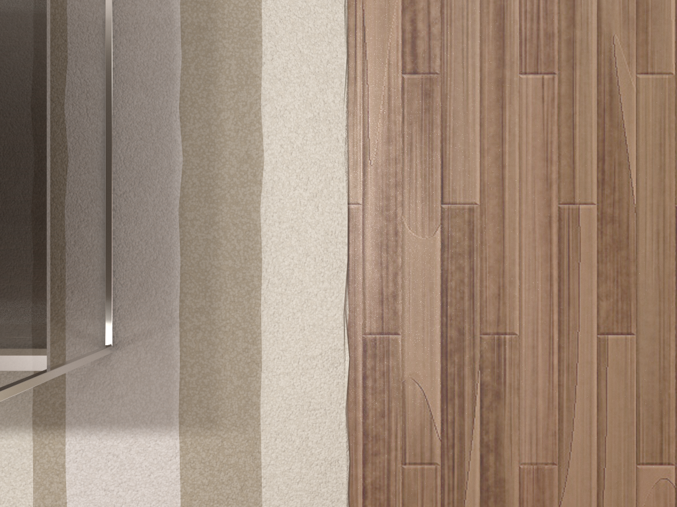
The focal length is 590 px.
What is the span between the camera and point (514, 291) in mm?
1287

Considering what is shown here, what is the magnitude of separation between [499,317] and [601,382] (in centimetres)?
27

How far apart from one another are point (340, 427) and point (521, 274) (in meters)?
0.52

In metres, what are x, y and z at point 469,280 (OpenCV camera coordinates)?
(0.29, 0.06, 1.29)

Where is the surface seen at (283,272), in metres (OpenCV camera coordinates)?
(-0.12, 0.04, 1.28)

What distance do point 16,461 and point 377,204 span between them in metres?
0.97

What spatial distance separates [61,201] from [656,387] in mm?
1363

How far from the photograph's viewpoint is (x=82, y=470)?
1.28m

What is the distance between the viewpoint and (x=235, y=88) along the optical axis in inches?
50.3

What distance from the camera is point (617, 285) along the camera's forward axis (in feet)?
4.22

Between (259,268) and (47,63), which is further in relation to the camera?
(259,268)

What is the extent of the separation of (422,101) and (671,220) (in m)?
0.61

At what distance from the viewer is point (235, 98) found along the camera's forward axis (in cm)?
128

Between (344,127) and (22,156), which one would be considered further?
(344,127)

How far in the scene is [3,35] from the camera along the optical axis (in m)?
1.02

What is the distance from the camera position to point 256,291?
1281 millimetres

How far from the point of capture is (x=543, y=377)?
4.22 ft

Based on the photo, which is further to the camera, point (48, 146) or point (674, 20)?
point (674, 20)

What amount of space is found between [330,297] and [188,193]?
39 centimetres

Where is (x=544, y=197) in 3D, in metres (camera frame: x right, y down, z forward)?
(0.45, -0.12, 1.29)

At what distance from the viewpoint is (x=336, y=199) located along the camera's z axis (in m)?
1.28
